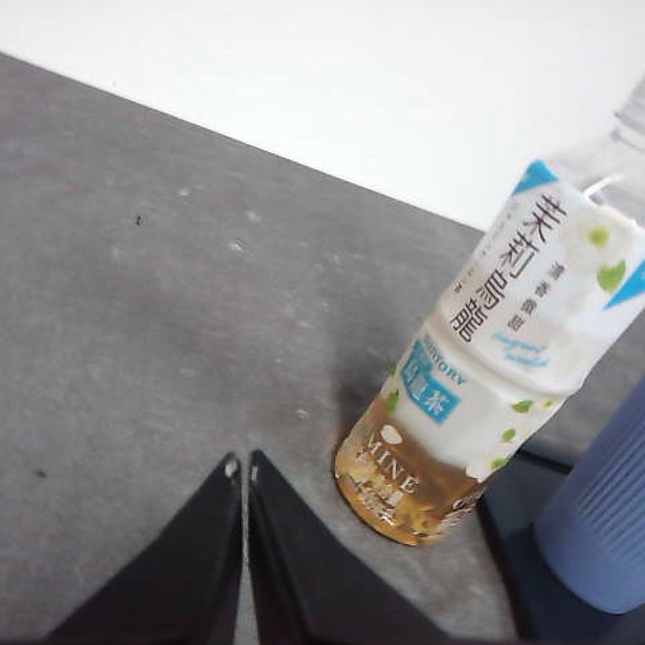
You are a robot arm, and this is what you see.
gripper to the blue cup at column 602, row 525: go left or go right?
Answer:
Right, I think.
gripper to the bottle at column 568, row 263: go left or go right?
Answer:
Right, I think.
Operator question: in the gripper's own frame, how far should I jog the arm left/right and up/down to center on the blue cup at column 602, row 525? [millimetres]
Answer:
Move 161 mm right and 113 mm down.
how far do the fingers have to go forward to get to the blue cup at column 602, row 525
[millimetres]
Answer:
Approximately 125 mm.
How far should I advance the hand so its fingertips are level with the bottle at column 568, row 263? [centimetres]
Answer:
Still 9.6 cm.
